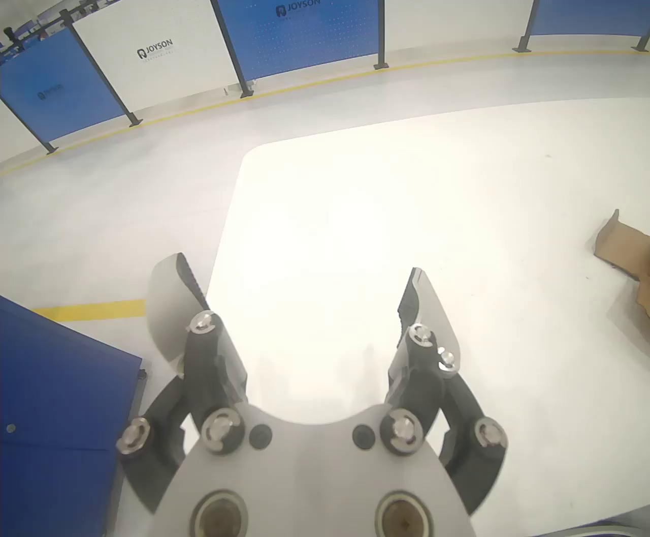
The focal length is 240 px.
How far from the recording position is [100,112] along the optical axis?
2.80 m

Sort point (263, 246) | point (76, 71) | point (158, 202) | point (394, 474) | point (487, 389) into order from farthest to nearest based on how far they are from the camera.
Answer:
point (76, 71), point (158, 202), point (263, 246), point (487, 389), point (394, 474)

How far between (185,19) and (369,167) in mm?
3106

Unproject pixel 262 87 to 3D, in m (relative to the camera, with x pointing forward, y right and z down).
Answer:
(2.717, -0.615, -2.080)

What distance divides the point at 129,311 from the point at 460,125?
1691 mm

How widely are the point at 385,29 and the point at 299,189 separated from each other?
2941 millimetres

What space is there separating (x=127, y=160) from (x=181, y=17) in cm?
147.8

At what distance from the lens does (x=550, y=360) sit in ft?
0.68

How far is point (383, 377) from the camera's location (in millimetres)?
225

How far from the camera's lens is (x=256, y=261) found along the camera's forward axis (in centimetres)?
34.7

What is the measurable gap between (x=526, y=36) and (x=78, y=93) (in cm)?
492.3

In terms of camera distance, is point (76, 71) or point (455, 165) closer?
point (455, 165)

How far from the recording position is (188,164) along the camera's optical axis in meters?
2.09

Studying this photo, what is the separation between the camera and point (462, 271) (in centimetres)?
27.6

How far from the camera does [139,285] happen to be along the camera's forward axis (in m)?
1.42

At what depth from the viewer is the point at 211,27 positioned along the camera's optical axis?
2205mm

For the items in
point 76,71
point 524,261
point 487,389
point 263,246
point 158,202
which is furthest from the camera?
point 76,71

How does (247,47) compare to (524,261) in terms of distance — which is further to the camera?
(247,47)

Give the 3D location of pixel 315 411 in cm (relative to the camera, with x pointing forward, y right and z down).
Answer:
(21.9, 0.0, 13.0)

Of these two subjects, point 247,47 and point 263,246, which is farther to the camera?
point 247,47

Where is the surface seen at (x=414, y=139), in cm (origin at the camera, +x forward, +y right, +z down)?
(44.9, 18.6, -24.3)

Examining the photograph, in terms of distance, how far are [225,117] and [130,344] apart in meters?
2.37

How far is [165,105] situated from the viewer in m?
2.86
